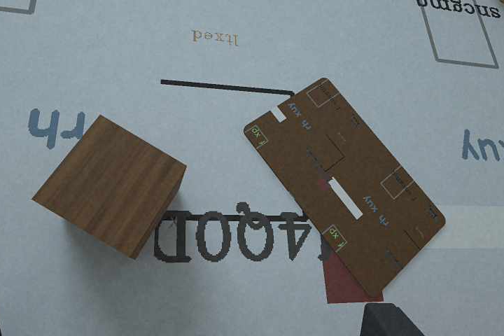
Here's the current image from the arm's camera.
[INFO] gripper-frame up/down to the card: 2 cm up.
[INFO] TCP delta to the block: 2 cm left, 4 cm up, 1 cm forward.
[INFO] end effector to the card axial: 6 cm.
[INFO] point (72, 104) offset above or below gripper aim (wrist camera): 6 cm up.
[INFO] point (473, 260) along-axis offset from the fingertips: 5 cm.
